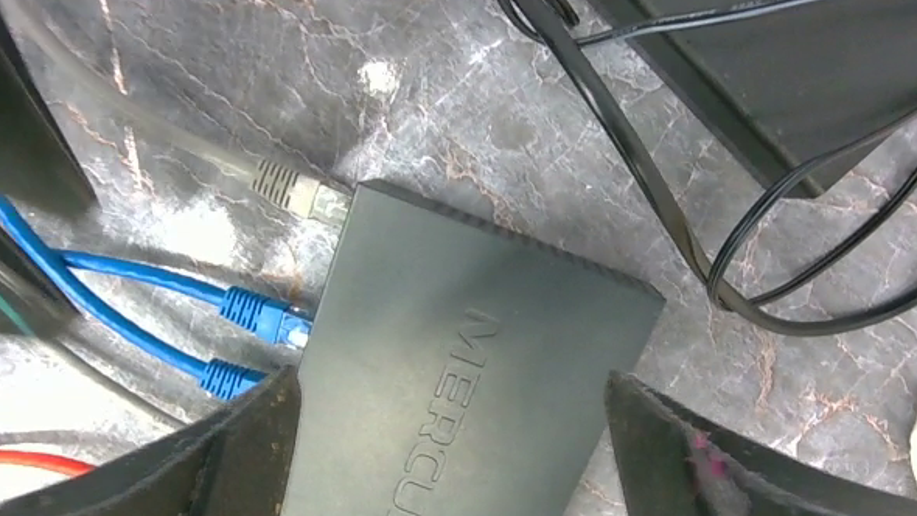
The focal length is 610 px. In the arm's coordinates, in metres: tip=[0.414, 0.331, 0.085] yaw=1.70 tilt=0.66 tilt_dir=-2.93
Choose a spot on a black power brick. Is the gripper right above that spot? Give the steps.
Black power brick: at (774, 20)
Spot straight below the gripper: (462, 340)
Offset right in the picture ≈ 0.079 m
Offset up in the picture ≈ 0.088 m
Picture right, in the arm's axes = (cos(yaw), sin(yaw)) = (cos(1.70), sin(1.70)) = (-0.129, 0.992)
Picture up, in the arm's axes = (-sin(yaw), cos(yaw)) = (-0.992, -0.129)
Move = offset right * picture right + offset up * picture up = 0.079 * (-0.129, 0.992) + 0.088 * (-0.992, -0.129) = (-0.097, 0.067) m
Target = tip + move = (0.414, 0.331) + (-0.097, 0.067) = (0.317, 0.398) m
Length of the move = sqrt((-0.097)^2 + 0.067^2) = 0.118 m
Lined up (within 0.02 m)? 0.118 >= 0.02, so no
